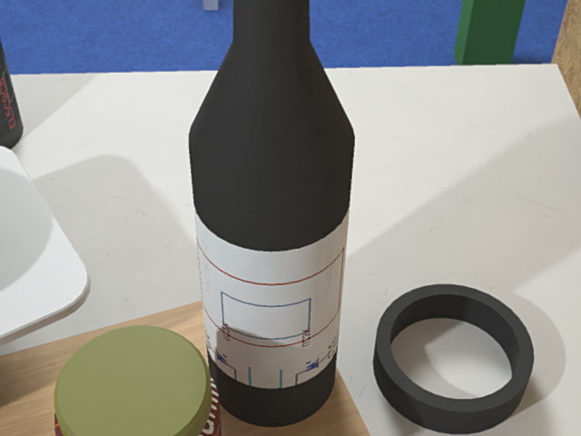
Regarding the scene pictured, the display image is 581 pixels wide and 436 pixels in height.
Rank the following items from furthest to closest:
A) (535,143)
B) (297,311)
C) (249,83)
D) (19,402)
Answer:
(535,143)
(19,402)
(297,311)
(249,83)

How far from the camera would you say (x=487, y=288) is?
23.17 inches

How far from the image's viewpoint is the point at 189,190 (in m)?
0.650

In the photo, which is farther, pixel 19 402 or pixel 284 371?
pixel 19 402

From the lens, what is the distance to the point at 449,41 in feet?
7.844

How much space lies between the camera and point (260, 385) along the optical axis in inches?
18.99

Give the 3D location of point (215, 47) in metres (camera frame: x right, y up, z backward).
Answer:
(-0.198, 0.450, -2.357)

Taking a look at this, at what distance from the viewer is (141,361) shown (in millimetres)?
396

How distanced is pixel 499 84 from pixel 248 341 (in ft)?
1.277

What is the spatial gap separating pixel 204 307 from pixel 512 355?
19.6 centimetres

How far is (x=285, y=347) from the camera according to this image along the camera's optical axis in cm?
45.8

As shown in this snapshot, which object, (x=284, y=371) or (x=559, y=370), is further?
(x=559, y=370)

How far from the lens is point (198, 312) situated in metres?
0.570

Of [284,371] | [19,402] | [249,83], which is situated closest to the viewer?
[249,83]

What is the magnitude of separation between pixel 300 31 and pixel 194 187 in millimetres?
95

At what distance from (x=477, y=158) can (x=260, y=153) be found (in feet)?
1.126

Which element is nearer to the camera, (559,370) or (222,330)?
(222,330)

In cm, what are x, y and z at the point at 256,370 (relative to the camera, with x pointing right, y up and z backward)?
(-1.8, -8.1, -47.3)

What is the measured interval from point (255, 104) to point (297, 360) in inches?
6.32

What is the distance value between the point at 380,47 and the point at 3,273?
197.9 centimetres

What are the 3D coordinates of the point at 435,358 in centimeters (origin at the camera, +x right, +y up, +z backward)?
(8.9, -8.6, -54.9)

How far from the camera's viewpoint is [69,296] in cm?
47.8

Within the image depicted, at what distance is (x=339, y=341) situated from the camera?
0.557 m
